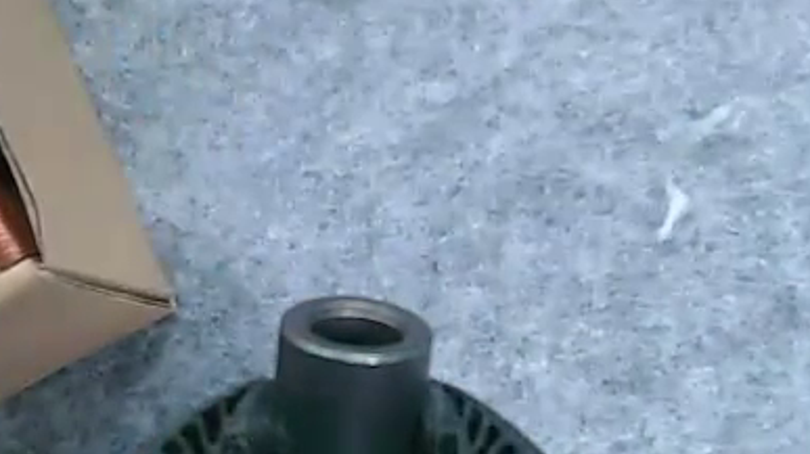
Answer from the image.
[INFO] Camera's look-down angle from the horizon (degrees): 76 degrees
